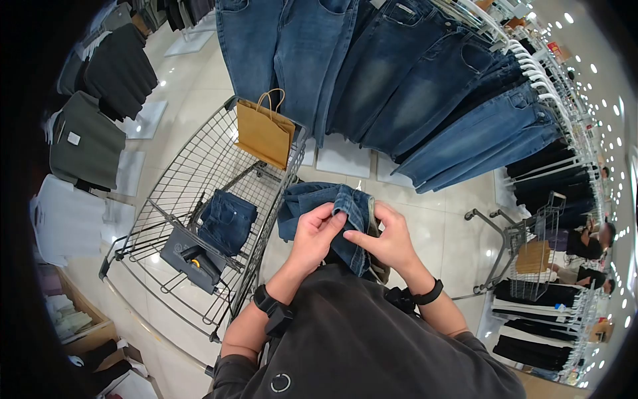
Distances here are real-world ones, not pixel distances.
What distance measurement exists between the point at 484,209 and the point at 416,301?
7.842 feet

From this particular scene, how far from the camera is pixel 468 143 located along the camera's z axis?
2.625 feet

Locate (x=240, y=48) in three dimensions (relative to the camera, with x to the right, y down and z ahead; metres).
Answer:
(-0.326, -0.510, 0.448)

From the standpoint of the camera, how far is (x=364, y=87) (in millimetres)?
713

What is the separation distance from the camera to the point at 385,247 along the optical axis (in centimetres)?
30.1

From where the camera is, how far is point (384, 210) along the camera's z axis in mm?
313

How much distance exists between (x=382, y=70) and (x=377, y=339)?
2.516 feet

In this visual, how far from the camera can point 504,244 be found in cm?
142.1

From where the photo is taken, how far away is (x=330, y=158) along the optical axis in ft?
4.94

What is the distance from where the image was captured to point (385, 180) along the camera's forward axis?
1.57m

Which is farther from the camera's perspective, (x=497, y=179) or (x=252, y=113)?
(x=497, y=179)

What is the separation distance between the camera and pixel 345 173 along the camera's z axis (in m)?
1.47

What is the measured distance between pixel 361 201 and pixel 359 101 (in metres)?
0.66

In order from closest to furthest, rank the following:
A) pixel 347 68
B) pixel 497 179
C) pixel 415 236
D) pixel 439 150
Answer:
pixel 347 68, pixel 439 150, pixel 415 236, pixel 497 179

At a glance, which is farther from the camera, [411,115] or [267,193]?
[267,193]

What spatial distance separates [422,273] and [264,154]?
0.76 meters

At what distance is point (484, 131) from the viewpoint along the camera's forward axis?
0.68 m

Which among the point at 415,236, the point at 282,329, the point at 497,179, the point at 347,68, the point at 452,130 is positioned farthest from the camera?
the point at 497,179

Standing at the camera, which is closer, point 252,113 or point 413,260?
point 413,260

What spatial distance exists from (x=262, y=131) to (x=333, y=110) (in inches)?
14.57

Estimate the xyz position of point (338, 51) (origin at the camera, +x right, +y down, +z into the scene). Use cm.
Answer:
(-1.3, -51.1, 52.9)

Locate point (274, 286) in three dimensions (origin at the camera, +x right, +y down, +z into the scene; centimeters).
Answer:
(-11.2, 13.2, 30.5)

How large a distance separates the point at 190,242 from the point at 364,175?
122.4 cm
